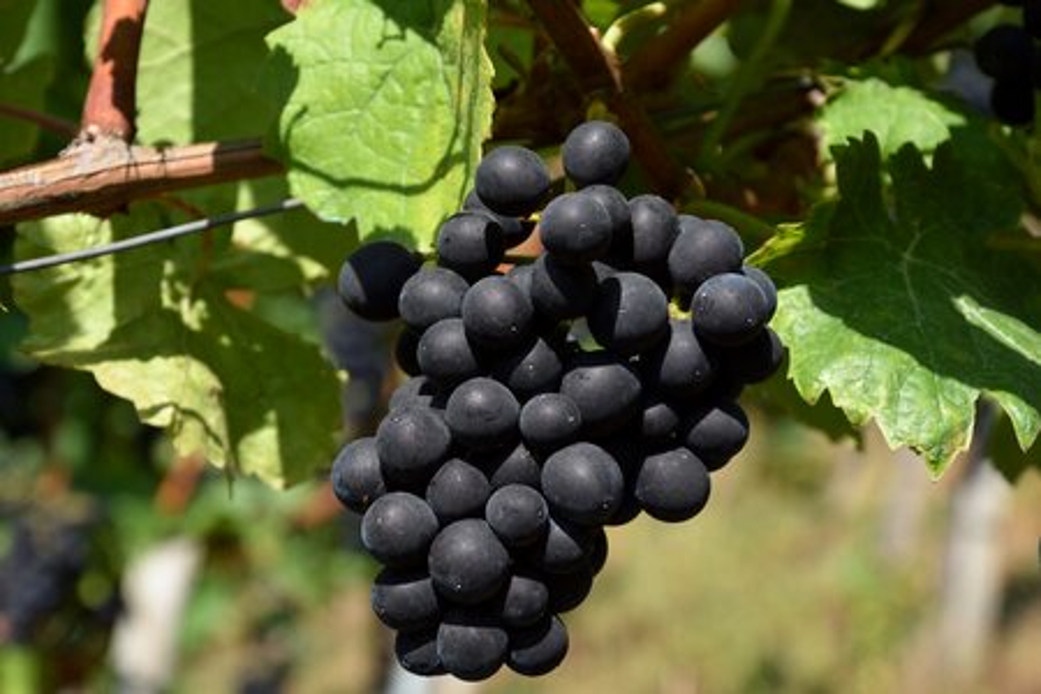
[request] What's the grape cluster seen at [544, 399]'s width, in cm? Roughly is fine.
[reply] Around 8 cm, I'd say.
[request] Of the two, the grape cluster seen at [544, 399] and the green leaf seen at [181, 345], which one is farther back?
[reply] I'd go with the green leaf.
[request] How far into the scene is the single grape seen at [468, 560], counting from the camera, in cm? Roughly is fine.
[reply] 47 cm from the camera.
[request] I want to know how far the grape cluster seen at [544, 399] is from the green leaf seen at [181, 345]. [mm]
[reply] About 168 mm apart.
